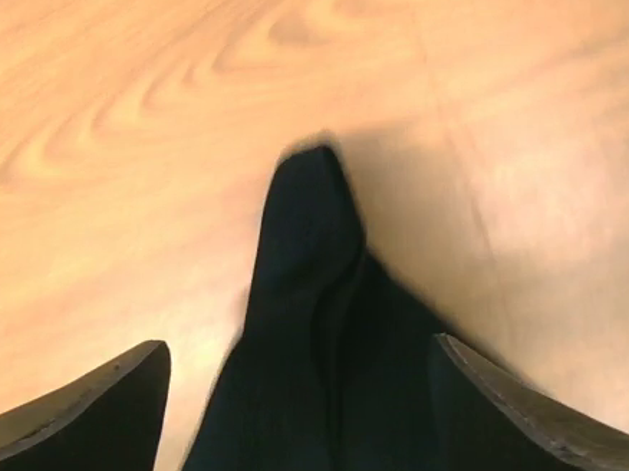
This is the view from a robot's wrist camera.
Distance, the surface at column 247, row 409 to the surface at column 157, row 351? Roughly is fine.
2 inches

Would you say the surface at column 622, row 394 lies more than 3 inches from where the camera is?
Yes

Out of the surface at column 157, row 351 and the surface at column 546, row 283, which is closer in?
The surface at column 157, row 351

